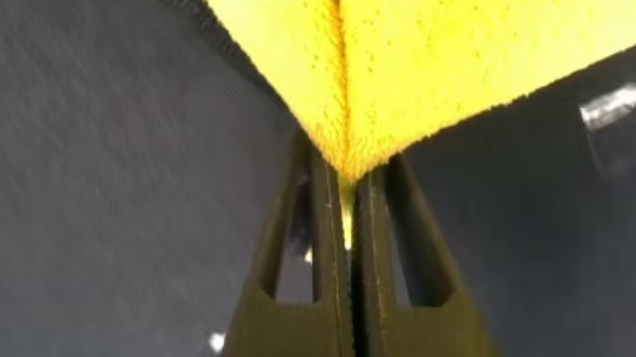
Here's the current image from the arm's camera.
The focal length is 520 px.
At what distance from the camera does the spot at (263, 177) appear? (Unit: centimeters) Roughly 16.2 centimeters from the viewpoint.
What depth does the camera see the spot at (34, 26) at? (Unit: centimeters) 13.3 centimeters or so.
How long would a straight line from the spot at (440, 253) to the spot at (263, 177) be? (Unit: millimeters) I get 75 millimeters.
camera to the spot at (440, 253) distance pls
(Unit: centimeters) Estimated at 10.1 centimeters.
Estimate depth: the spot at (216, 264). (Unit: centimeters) The camera is 18.1 centimeters from the spot at (216, 264).
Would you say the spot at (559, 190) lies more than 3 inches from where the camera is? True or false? true
